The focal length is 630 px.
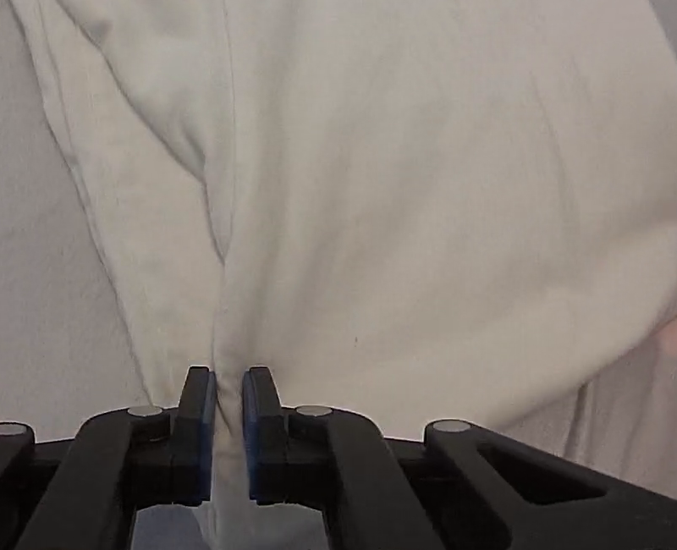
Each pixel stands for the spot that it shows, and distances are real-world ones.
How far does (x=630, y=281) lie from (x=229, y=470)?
6.38 inches

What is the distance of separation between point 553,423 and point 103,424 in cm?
16.2

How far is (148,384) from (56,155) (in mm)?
72

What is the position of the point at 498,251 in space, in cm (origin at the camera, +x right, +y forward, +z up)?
(5.3, 20.4, 0.7)

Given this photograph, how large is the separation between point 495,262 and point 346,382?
0.064 m

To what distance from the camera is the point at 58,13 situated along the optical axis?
17.2 cm

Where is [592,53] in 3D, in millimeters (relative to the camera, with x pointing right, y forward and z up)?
(110, 241, 90)

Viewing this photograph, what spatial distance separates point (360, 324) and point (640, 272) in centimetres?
12.2

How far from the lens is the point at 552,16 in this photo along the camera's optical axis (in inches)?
9.40

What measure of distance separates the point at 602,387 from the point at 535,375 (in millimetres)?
39

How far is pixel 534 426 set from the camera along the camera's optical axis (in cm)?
20.4

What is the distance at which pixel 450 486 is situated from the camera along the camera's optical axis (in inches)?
3.45

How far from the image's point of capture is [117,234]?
16.7cm

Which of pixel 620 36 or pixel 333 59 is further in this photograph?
pixel 620 36

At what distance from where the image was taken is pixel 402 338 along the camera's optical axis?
0.185 m

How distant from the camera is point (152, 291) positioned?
16.7 centimetres

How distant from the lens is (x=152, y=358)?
164 millimetres

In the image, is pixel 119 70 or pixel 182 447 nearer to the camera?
pixel 182 447

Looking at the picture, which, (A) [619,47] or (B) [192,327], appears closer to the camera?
(B) [192,327]

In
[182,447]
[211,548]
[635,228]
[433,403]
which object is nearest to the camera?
[182,447]

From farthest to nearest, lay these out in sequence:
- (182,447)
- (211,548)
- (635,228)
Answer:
(635,228)
(211,548)
(182,447)

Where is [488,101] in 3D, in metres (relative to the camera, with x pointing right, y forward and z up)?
(0.055, 0.216, 0.060)

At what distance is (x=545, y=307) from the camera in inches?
8.24
